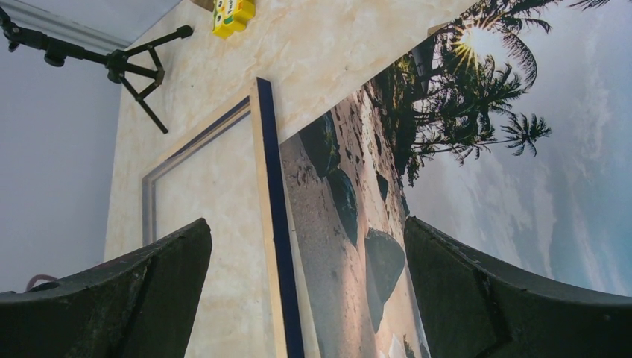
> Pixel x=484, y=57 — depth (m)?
0.194 meters
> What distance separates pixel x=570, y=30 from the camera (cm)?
16.6 centimeters
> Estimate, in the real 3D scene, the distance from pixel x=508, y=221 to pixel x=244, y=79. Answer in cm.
31.5 centimeters
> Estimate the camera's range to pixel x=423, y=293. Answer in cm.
12.3 centimeters
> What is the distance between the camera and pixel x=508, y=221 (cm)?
17.8 centimeters
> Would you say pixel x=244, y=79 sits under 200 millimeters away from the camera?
nope
